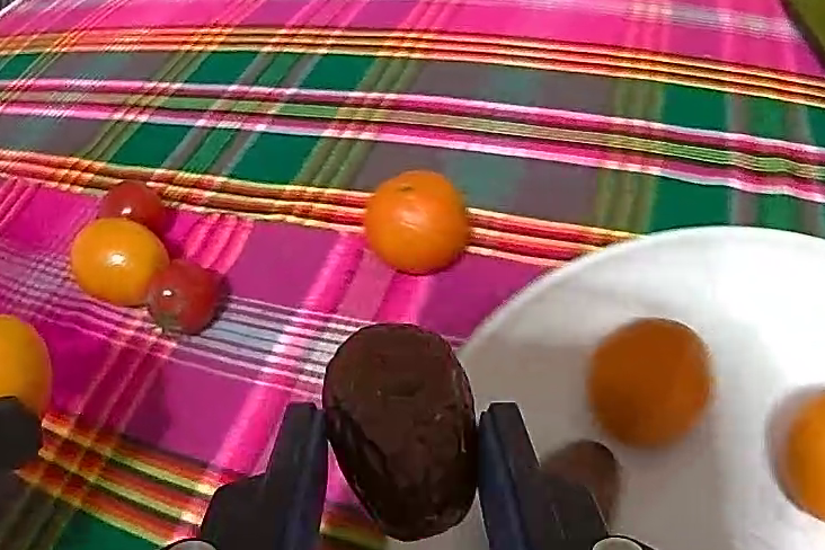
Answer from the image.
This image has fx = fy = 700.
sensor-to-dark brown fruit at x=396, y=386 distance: 4.7 inches.
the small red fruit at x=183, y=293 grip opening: 1.0 inches.
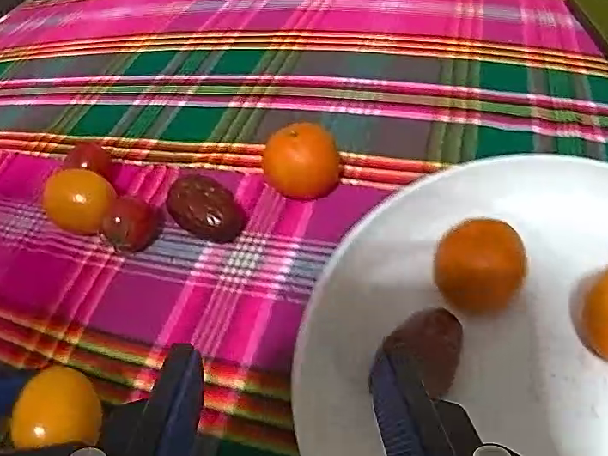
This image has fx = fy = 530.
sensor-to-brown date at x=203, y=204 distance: 9.2 inches.
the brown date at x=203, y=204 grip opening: 1.0 inches.
